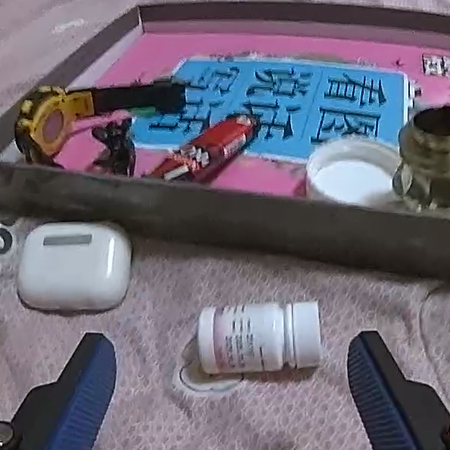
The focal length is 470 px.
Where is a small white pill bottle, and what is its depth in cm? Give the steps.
Pixel: (259, 337)
Edge pixels: (195, 344), (321, 334)
Size in pixels = √((321 - 195)² + (344 - 334)²) = 126 px
True size ≈ 4.7 cm
Distance from the camera = focal length × true size / size in pixels = 470 × 4.7 / 126 = 17.5 cm
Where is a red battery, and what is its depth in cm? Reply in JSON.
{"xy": [204, 150], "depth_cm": 22.4}
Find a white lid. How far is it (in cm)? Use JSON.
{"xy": [350, 169], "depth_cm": 22.2}
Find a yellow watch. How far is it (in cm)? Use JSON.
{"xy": [51, 125], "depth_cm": 26.0}
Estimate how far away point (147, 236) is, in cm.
22.7
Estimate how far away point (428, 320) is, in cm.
17.6
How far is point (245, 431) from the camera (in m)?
0.161
